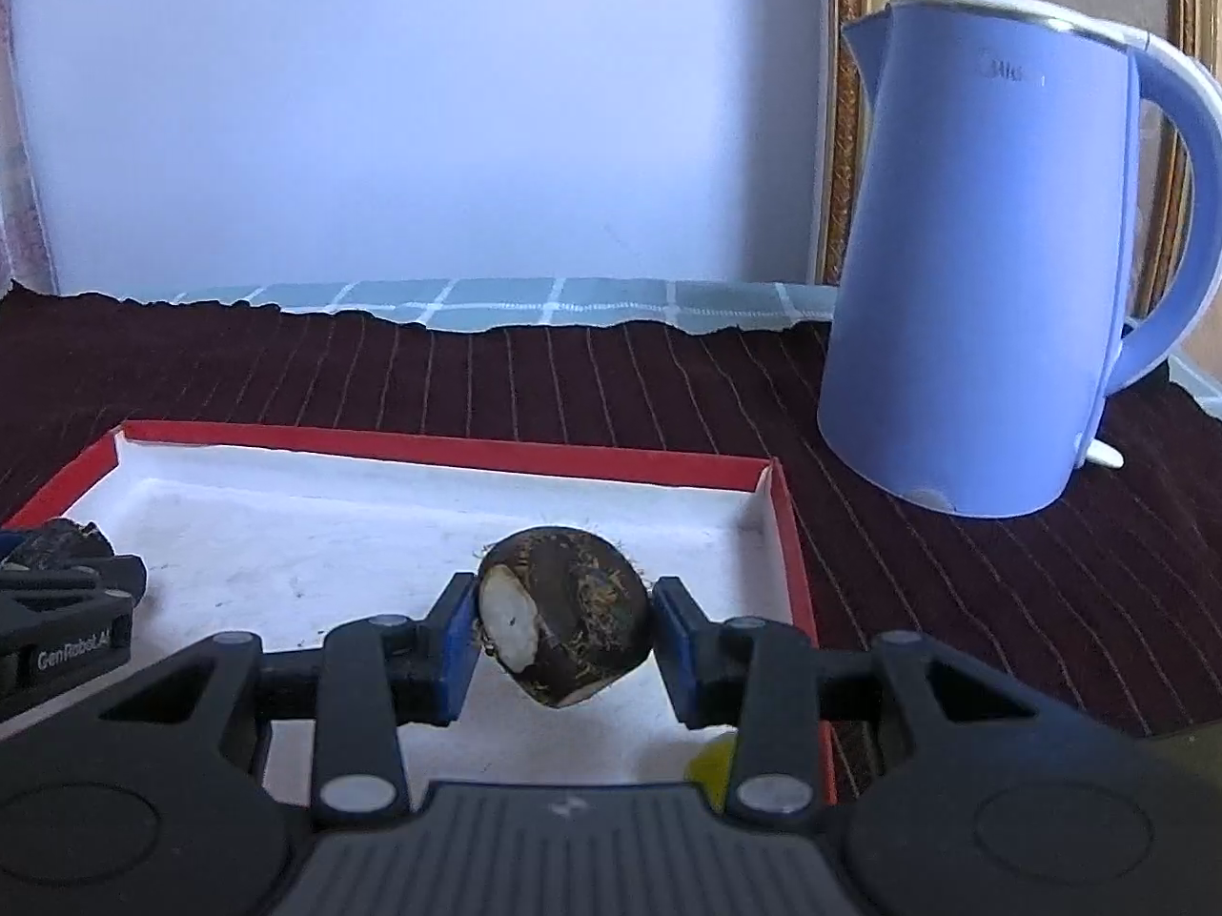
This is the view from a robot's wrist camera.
1. How wide do my fingers need to spread to hold the round brown fruit seen at (565, 616) in centimeters?
3.1 centimetres
2. Ranking the striped worktop seen at (1021, 576) and the round brown fruit seen at (565, 616) by distance from the camera, which comes out farther?
the striped worktop
